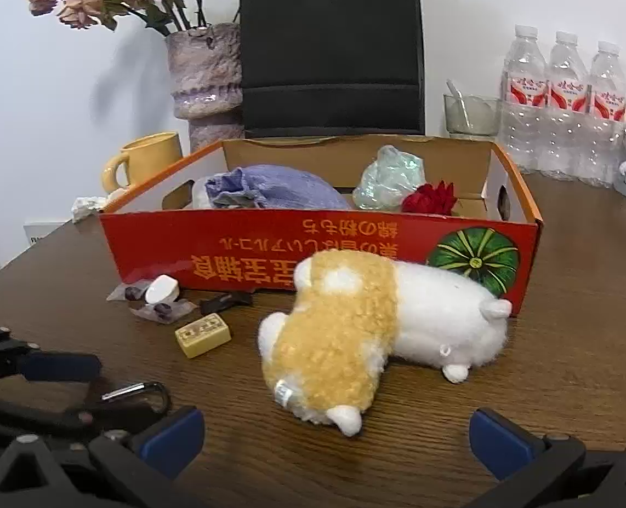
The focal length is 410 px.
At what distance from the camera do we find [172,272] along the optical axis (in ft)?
1.02

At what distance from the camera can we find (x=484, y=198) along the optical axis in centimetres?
42.2

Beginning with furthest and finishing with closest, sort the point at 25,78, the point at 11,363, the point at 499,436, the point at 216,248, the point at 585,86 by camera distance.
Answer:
the point at 25,78
the point at 585,86
the point at 216,248
the point at 11,363
the point at 499,436

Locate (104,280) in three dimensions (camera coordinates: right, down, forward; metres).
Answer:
(-0.200, 0.019, 0.356)

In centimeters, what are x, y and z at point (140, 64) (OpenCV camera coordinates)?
(-35.8, -40.4, 73.0)

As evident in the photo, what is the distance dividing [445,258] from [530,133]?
0.40 meters

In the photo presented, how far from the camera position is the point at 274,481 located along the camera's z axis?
0.16m

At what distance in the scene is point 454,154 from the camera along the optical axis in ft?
1.40

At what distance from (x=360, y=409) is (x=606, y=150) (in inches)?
22.17

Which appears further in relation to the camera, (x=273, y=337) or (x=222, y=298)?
(x=222, y=298)

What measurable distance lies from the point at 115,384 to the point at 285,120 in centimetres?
43.9

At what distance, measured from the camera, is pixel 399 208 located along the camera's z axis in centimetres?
38.1

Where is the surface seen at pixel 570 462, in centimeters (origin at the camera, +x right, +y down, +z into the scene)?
(5.4, 4.2, 6.4)

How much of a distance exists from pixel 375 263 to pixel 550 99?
1.493 ft

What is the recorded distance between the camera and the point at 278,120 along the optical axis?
0.57 m

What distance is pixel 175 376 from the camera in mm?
232

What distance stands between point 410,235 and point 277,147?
0.28 meters

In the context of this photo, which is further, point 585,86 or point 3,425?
point 585,86

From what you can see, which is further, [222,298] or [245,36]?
[245,36]

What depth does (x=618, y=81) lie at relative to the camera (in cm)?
41.7

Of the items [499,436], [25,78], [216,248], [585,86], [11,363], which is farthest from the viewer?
[25,78]

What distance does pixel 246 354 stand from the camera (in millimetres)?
245

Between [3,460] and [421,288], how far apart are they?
0.19 metres
